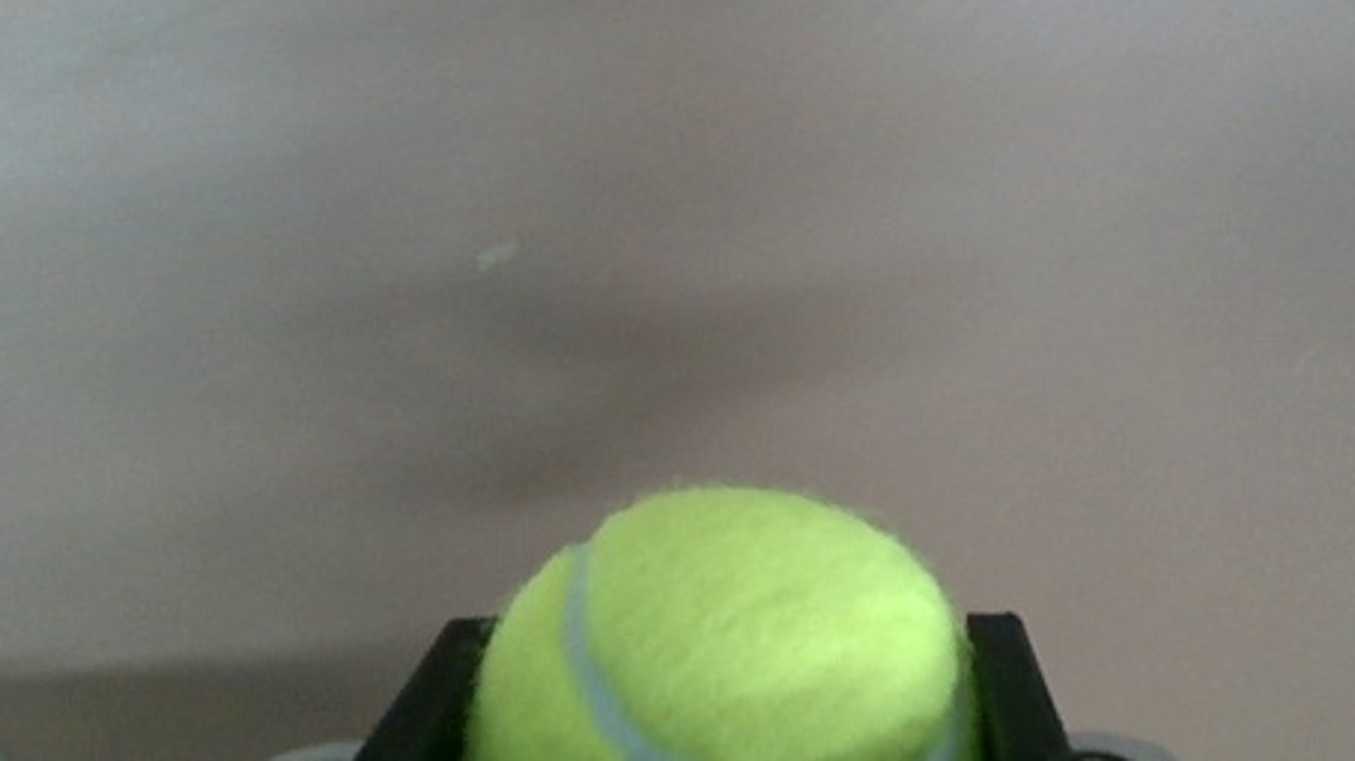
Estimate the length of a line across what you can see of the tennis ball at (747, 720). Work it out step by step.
Physical span ~ 5.9 cm
Endpoints: (470, 720), (971, 720)
Span in pixels = 971 - 470 = 501 px
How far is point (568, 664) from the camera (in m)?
0.130
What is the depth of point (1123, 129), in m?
0.312
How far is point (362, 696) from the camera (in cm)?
36.9
